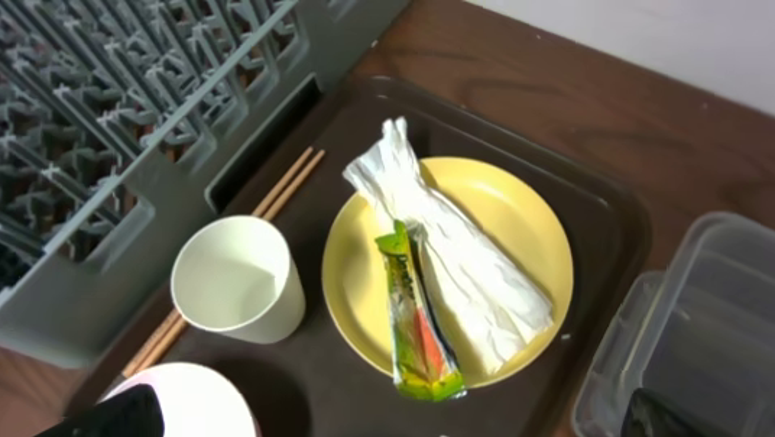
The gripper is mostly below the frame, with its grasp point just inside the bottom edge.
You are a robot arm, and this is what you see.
Which way should I jog the tool to line it up with the yellow plate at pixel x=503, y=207, left or right?
right

How much do the fingers need to go left or right to get in line with the cup? [cm] Digits only. Use signs: + is left.
11.2

How much more forward travel do the fingers need to be level with the yellow plate? [cm] Digits only.
29.1

How far does the TCP still need to travel forward to reach the level of the cup? [cm] Digits only.
23.5

